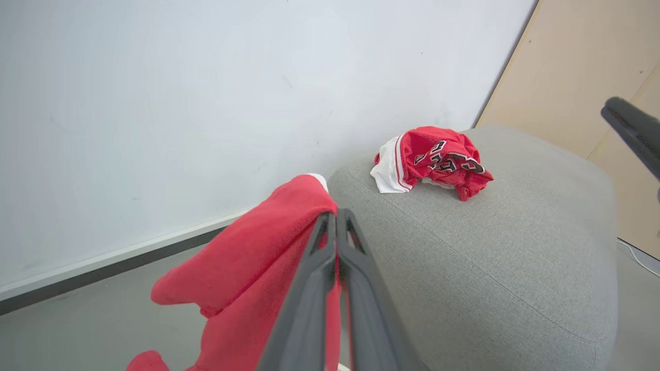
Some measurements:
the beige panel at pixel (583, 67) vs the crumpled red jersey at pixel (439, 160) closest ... The crumpled red jersey
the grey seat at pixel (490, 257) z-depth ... 38.9 cm
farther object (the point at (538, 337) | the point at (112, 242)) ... The point at (112, 242)
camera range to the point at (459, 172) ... 45.7 cm
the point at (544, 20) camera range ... 114.1 cm
